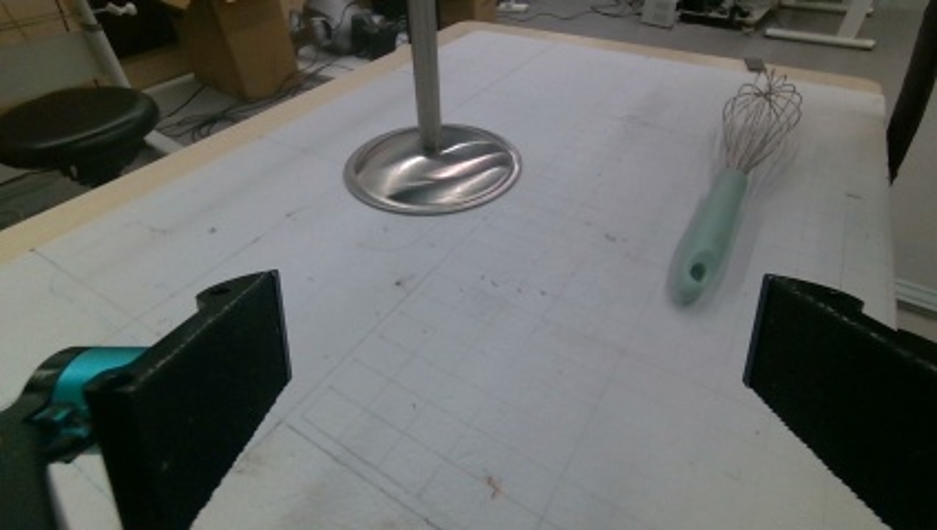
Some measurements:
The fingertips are 12.5 cm off the tabletop.
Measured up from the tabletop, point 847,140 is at 0.0 cm.
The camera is 20.6 cm above the tabletop.
